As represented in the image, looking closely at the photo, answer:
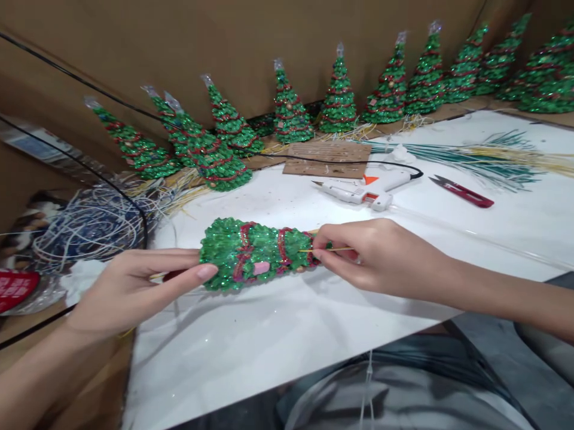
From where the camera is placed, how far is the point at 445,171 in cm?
29.7

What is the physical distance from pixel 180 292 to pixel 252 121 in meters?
0.538

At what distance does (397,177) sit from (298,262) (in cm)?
24.0

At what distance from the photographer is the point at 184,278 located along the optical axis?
0.153 metres

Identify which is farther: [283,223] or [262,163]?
[262,163]

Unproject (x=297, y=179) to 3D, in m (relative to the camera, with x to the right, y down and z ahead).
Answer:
(0.022, -0.095, 0.372)

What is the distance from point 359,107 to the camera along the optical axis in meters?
0.478

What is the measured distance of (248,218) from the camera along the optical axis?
12.82 inches

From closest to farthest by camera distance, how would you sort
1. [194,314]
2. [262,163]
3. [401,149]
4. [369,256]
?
[369,256]
[194,314]
[401,149]
[262,163]

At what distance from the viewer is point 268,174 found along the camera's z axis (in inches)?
15.99

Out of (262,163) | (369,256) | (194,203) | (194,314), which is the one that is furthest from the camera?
(262,163)

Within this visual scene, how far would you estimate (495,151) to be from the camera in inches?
11.19

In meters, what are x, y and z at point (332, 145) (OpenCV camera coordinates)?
(0.099, -0.198, 0.392)

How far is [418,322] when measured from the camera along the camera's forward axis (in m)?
0.170

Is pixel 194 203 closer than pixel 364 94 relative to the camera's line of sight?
Yes

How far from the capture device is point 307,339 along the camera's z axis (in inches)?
7.27

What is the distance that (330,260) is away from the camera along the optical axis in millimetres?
161

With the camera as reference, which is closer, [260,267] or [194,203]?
[260,267]

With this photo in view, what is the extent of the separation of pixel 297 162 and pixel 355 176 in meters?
0.130

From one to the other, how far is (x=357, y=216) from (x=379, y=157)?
0.196m

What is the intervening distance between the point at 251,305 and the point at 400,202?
10.91 inches

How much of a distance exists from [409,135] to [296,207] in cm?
35.5

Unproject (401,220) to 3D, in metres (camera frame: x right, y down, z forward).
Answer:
(0.163, 0.011, 0.252)
